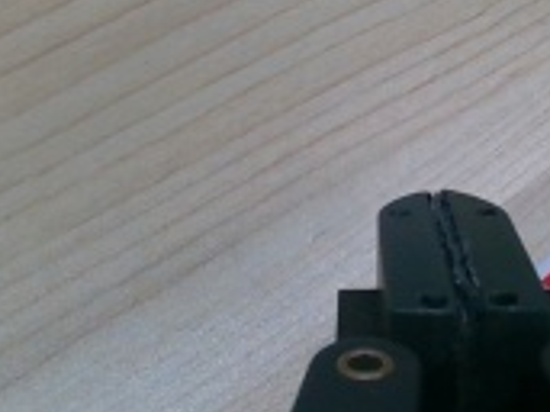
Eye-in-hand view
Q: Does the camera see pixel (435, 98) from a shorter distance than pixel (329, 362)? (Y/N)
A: N
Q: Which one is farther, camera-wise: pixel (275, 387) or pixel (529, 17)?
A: Pixel (529, 17)
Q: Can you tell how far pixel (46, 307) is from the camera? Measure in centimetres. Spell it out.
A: Fourteen centimetres
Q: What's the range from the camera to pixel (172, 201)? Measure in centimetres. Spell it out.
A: Fifteen centimetres
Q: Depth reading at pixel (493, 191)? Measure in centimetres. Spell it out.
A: Fifteen centimetres
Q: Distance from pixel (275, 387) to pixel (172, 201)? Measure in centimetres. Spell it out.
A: Four centimetres
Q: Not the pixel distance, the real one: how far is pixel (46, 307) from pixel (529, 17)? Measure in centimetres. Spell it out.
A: Thirteen centimetres
